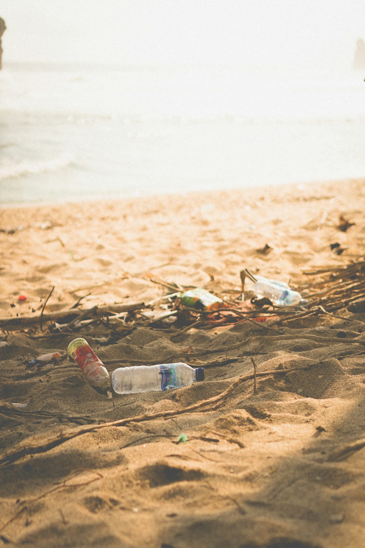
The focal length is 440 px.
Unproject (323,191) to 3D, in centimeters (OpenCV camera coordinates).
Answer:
(276, -162, 851)

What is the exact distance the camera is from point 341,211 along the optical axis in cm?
641

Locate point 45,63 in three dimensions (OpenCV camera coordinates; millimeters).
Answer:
(-18644, -28723, 59312)

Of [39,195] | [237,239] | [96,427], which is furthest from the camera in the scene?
[39,195]

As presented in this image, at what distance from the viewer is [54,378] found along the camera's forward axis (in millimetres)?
2371

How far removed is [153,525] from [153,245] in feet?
14.6

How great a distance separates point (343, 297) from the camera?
10.3ft

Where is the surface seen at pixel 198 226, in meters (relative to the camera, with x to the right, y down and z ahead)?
(0.22, -0.68, 6.29)

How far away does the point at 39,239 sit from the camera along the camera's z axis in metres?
5.88

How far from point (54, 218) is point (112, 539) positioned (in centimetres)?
649

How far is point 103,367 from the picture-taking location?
2.37 meters

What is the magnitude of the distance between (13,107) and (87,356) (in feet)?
77.7

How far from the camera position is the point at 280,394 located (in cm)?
193

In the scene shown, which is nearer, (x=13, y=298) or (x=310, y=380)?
(x=310, y=380)

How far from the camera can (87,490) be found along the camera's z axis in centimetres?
134

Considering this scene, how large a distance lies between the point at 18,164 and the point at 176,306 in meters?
9.87

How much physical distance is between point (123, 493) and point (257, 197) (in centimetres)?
740

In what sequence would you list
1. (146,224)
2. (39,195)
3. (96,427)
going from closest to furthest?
1. (96,427)
2. (146,224)
3. (39,195)

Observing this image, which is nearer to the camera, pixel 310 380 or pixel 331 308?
pixel 310 380

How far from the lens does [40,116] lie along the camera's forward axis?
67.5 ft

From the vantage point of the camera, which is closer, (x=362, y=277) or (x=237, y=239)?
(x=362, y=277)

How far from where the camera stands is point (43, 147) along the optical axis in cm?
1370

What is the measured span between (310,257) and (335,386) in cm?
276
